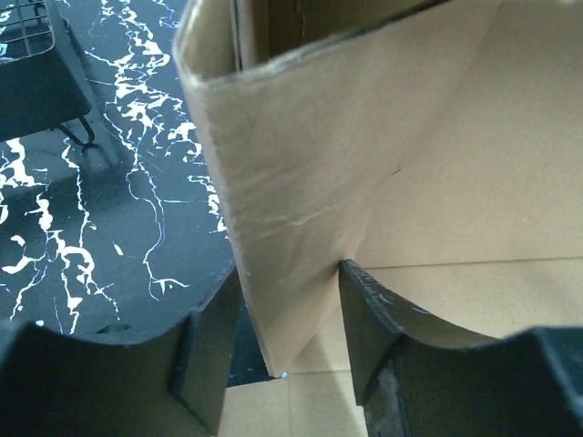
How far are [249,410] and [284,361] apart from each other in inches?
1.15

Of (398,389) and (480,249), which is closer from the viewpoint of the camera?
(398,389)

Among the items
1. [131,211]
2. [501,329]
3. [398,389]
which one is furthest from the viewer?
[131,211]

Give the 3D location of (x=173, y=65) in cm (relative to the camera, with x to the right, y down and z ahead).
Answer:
(-11.6, -15.3, 34.4)

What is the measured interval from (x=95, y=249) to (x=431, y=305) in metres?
0.210

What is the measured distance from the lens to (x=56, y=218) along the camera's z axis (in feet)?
0.789

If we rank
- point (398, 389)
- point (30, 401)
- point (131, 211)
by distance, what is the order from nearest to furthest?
point (30, 401)
point (398, 389)
point (131, 211)

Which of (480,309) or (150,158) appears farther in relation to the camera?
(150,158)

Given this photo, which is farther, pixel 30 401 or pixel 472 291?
pixel 472 291

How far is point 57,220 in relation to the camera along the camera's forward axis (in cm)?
24.0

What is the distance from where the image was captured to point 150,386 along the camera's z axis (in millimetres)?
61

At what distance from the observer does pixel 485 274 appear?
210 millimetres

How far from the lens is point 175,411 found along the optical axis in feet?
0.237

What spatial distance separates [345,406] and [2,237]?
24.0cm

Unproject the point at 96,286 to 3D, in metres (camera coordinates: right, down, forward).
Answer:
(-0.119, 0.039, 0.213)

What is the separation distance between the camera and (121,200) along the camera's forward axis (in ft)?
0.819

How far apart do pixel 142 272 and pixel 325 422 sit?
136mm

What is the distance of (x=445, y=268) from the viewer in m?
0.213

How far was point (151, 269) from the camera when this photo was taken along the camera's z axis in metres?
0.219

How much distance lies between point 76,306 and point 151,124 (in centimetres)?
15.8

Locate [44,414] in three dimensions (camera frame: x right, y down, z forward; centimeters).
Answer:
(-2.7, 2.1, 3.8)

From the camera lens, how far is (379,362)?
0.080 m

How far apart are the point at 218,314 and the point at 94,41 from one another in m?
0.391
